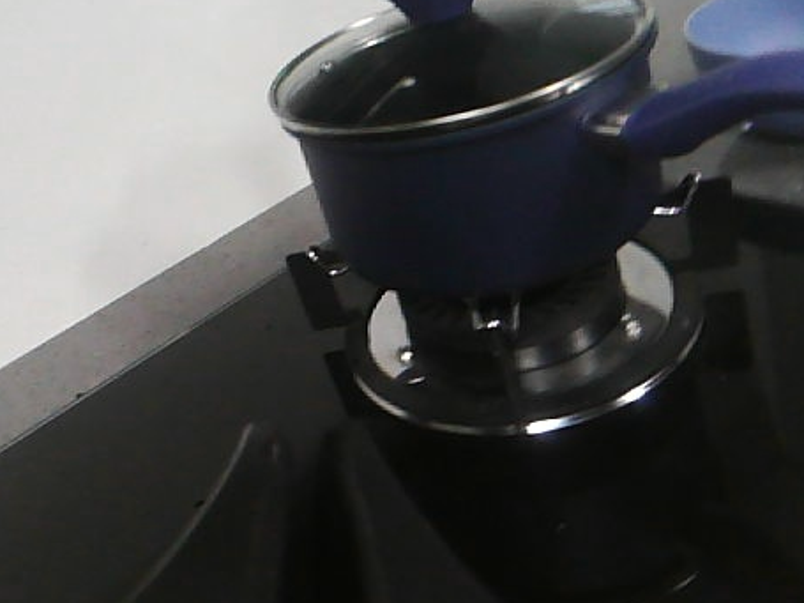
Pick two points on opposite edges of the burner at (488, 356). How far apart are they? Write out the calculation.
Real span ≈ 16.0 cm
Edges: (358, 383), (700, 314)
Span in pixels = √((700 − 358)² + (383 − 314)²) = 349 px
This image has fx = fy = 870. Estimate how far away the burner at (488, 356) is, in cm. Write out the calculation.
Distance from the camera = focal length × real span / span in pixels = 870 × 16.0 / 349 = 39.9 cm
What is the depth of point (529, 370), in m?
0.391
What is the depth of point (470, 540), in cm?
34.0
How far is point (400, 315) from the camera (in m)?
0.454
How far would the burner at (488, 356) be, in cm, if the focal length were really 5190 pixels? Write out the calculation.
Distance from the camera = focal length × real span / span in pixels = 5190 × 16.0 / 349 = 237.9 cm
